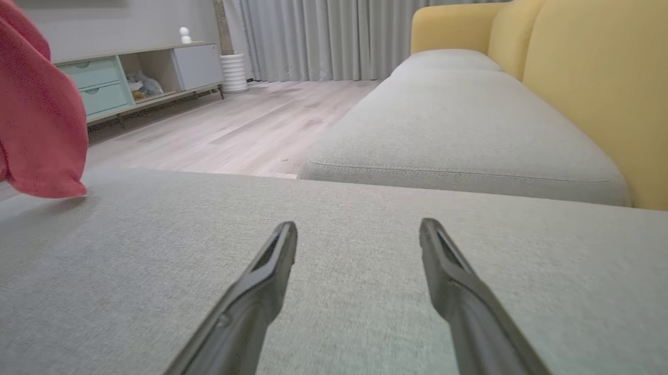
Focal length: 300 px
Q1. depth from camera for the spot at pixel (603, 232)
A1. 242mm.

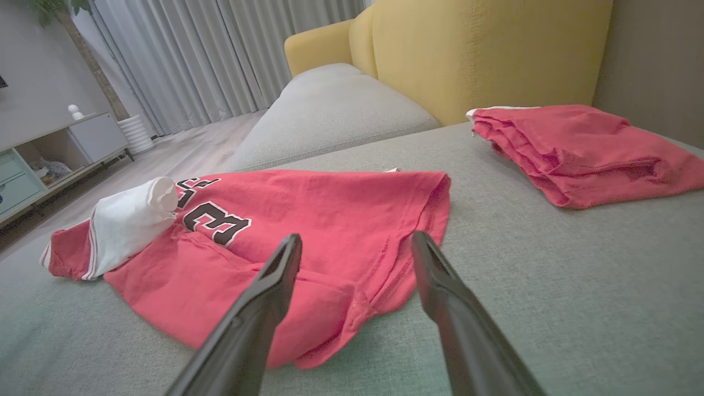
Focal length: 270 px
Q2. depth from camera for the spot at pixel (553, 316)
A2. 162mm.

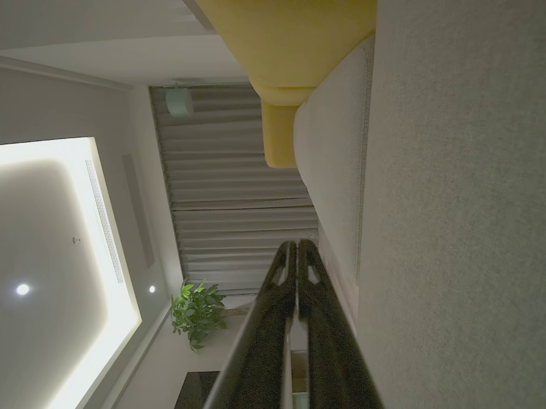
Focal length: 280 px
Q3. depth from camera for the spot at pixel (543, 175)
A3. 115mm.

